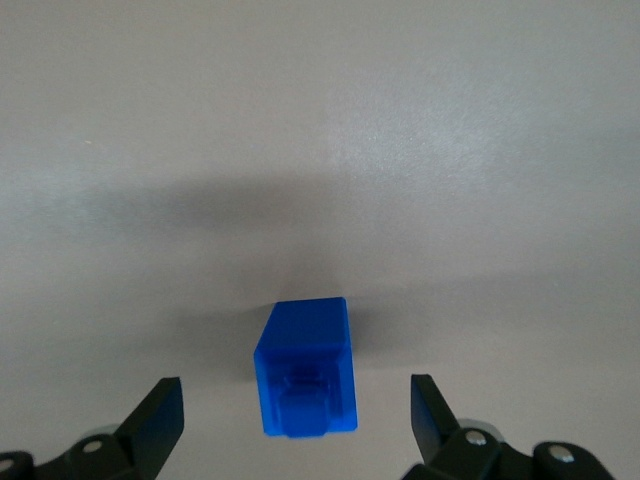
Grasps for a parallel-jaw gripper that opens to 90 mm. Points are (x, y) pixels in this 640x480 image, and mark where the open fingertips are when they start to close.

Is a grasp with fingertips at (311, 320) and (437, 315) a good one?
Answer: No

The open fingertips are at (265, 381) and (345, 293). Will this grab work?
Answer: No

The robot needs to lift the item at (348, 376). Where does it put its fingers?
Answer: [[241, 376], [375, 368]]

